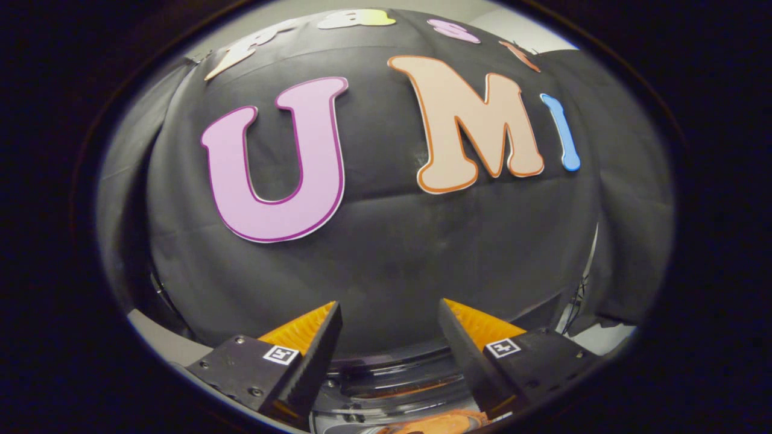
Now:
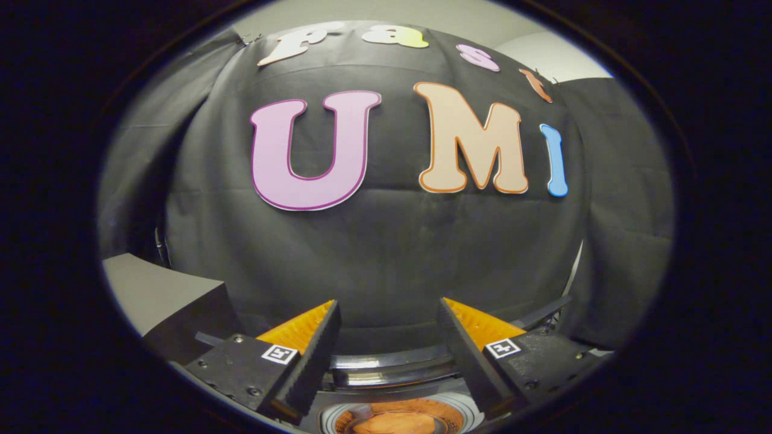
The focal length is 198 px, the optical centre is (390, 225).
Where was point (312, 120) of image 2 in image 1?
[267, 128]
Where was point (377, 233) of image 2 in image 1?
[377, 254]
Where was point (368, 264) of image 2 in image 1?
[373, 289]
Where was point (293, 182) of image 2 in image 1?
[262, 209]
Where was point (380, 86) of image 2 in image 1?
[345, 70]
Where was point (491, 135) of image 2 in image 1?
[495, 110]
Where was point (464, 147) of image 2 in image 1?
[467, 128]
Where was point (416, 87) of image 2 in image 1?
[391, 62]
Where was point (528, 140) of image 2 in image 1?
[533, 112]
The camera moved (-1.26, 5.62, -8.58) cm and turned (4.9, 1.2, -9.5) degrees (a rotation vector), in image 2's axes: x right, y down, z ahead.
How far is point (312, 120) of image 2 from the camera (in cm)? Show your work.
Match in image 1: (267, 128)
Lens distortion: too large to triangulate
Depth ≈ 34.0 cm
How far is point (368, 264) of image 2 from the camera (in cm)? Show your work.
Match in image 1: (373, 289)
Lens distortion: too large to triangulate
Depth ≈ 39.9 cm
